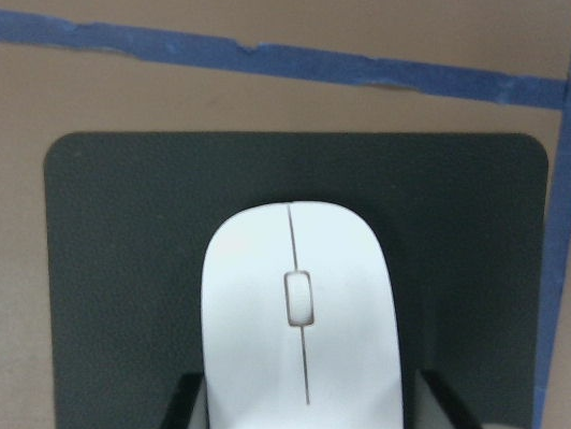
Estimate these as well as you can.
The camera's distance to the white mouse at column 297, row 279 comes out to 15 cm.
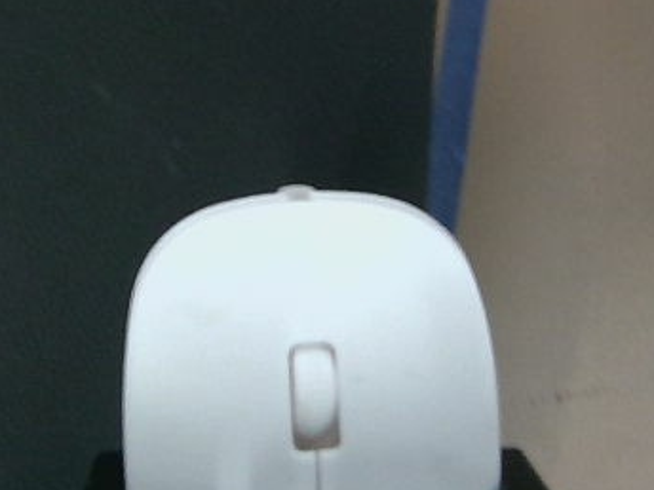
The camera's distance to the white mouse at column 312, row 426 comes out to 13 cm.
